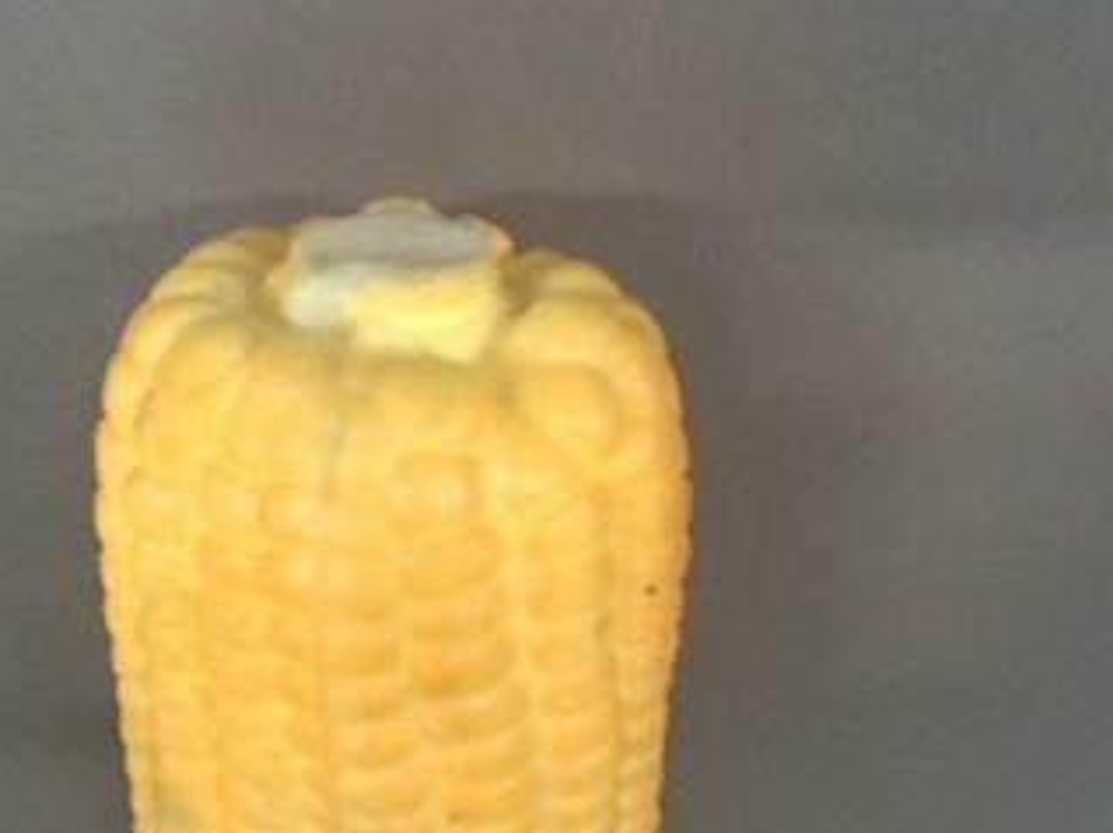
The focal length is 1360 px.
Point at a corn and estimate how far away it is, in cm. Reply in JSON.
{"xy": [393, 505], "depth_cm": 9.5}
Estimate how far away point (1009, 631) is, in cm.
15.8
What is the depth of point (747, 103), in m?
0.135
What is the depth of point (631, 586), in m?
0.105
